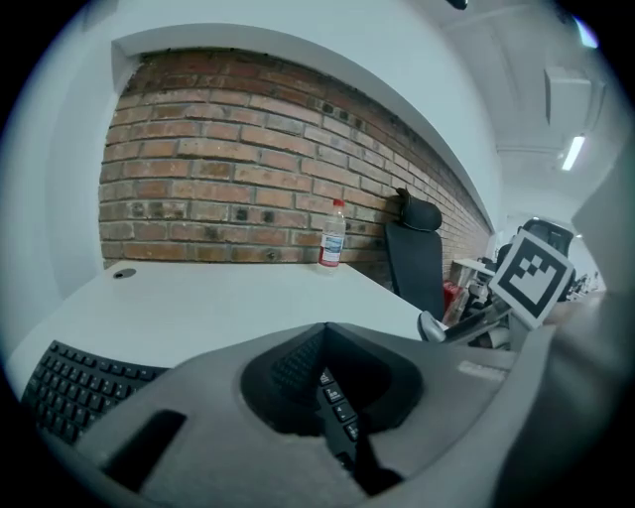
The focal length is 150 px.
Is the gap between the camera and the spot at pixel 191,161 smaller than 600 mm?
Yes
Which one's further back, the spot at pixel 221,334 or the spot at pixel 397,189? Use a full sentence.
For the spot at pixel 221,334 versus the spot at pixel 397,189, the deeper object is the spot at pixel 397,189.
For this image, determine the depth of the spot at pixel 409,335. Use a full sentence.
The distance from the camera to the spot at pixel 409,335 is 231 mm.
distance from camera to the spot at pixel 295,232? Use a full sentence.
Looking through the camera, the spot at pixel 295,232 is about 484 mm away.
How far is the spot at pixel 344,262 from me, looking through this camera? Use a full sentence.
The estimated depth of the spot at pixel 344,262 from the camera is 609 mm.
